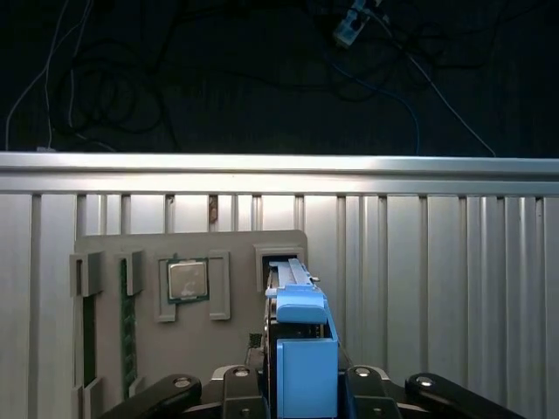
**Does the disk at pixel column 300, row 353 fall at a range of less than 7 centimeters from the camera? (Y/N)**
N.

**Does the processor chip at pixel column 188, row 278 fall at a range of less than 10 centimeters from the camera? (Y/N)**
N.

**Does the grey parts tray at pixel column 236, row 297 fall at a range of less than 20 centimeters from the camera? (Y/N)**
N.

**Does the memory stick at pixel column 129, row 323 fall at a range of less than 20 centimeters from the camera? (Y/N)**
N.

